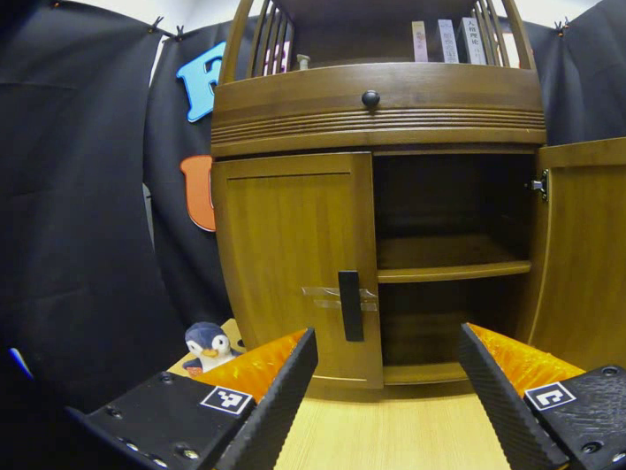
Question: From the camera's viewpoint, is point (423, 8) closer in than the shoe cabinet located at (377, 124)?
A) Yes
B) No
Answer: B

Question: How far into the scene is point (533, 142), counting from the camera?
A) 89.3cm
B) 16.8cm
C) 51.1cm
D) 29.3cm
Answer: D

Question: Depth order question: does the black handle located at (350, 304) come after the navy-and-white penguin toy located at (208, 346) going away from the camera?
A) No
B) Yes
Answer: A

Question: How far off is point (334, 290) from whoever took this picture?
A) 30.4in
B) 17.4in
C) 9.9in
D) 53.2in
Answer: B

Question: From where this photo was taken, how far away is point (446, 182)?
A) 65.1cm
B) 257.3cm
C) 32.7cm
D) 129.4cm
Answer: A

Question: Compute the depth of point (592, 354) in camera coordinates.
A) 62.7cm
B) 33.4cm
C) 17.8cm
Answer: C

